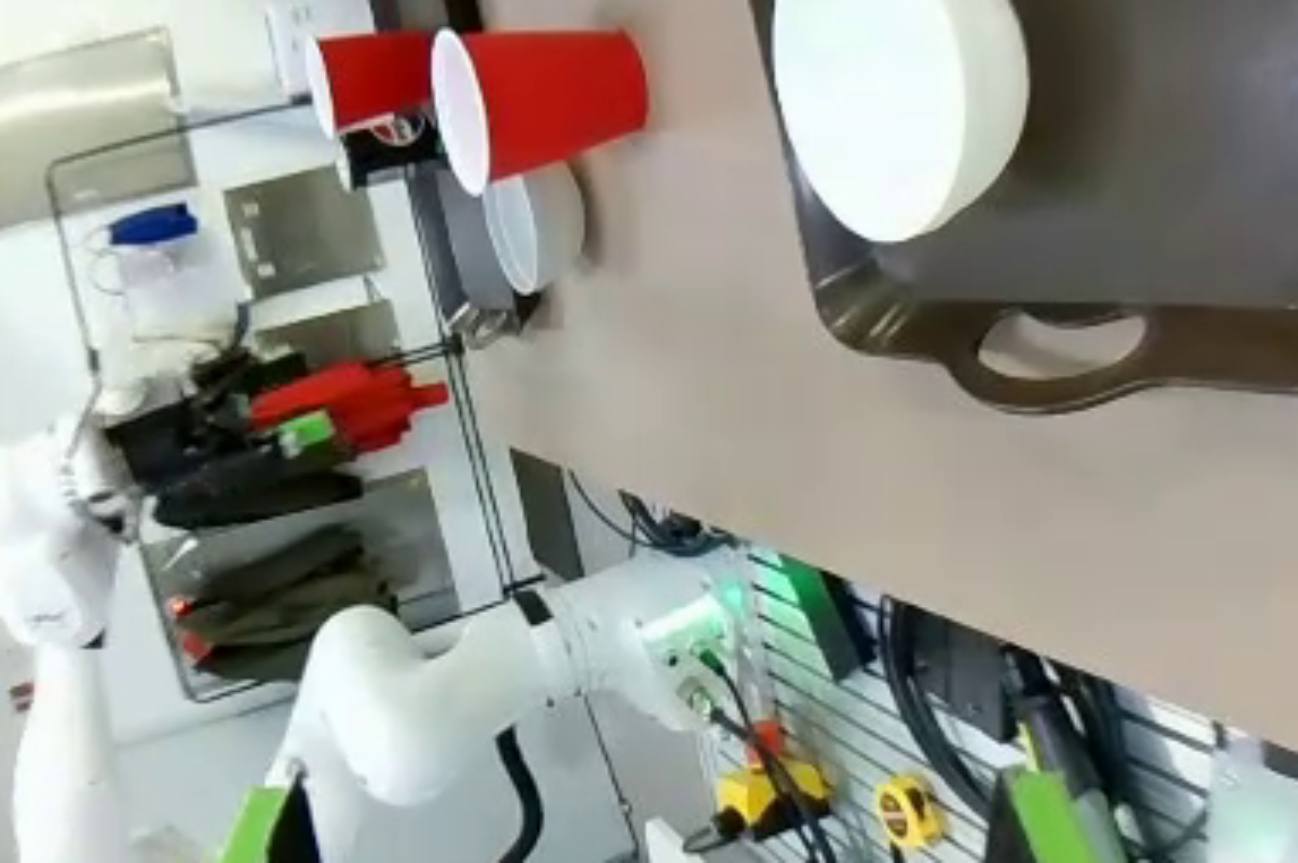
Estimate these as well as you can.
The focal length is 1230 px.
The red cup at <524, 100> has a depth from the camera of 662 mm.
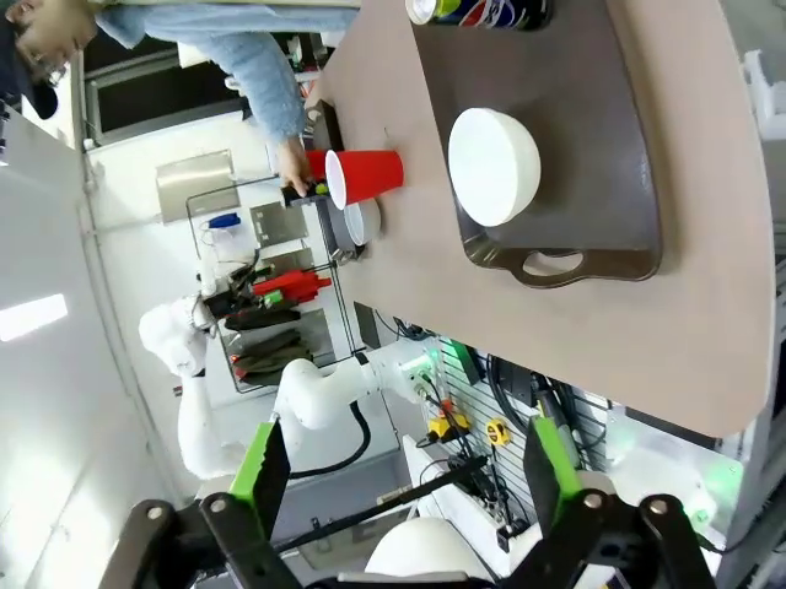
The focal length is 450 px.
The bowl at <493, 150> has a depth from the camera of 372 mm.
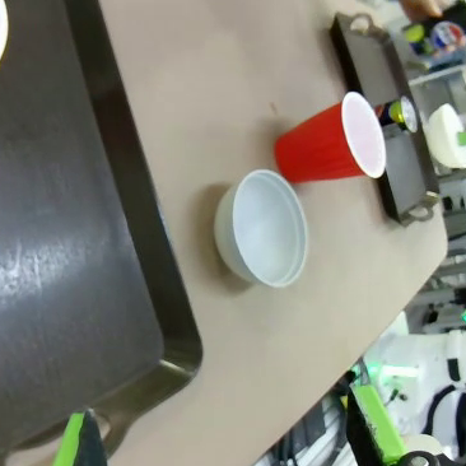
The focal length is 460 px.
The red cup at <339, 144> has a depth from the camera of 450 mm.
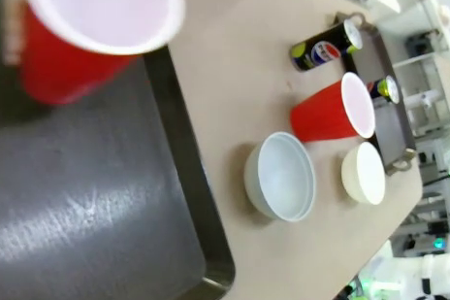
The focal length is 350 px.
The bowl at <279, 174> has a depth from the camera of 473 mm.
